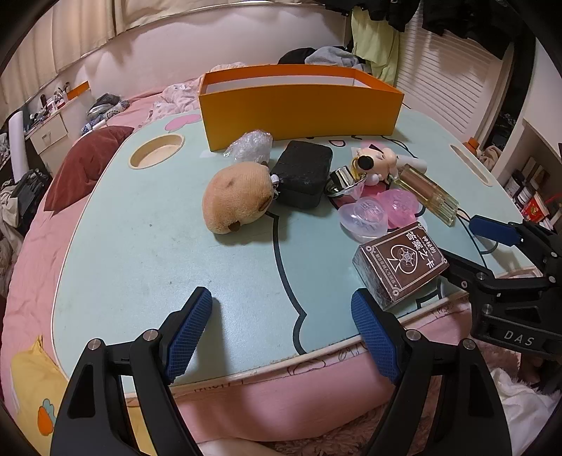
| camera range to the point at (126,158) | 22.1 cm. |
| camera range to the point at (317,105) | 19.5 cm. |
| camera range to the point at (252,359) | 10.0 cm. |
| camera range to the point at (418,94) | 68.2 cm. |
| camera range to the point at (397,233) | 12.2 cm. |
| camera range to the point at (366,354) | 10.4 cm. |
